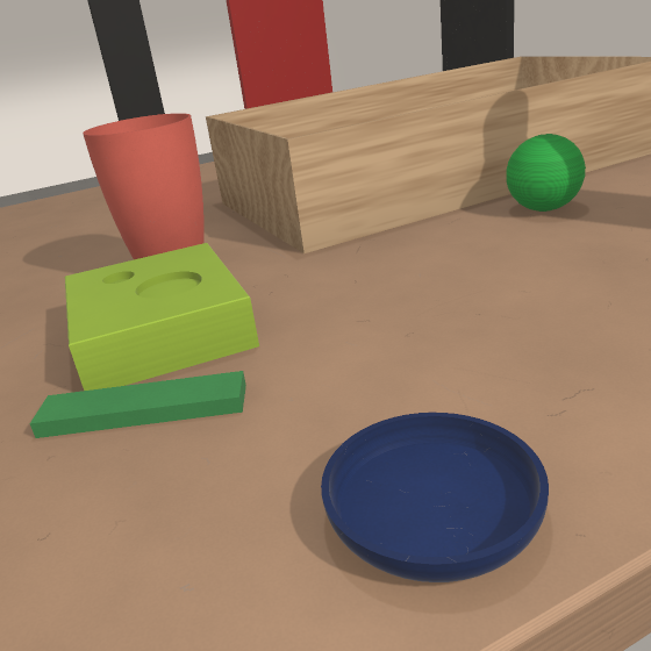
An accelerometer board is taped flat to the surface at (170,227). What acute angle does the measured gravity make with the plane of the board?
approx. 10°
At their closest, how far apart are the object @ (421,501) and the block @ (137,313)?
approx. 8.7 centimetres
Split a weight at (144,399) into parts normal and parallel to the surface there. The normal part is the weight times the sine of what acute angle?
approx. 90°
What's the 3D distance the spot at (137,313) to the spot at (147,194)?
approx. 8.5 centimetres
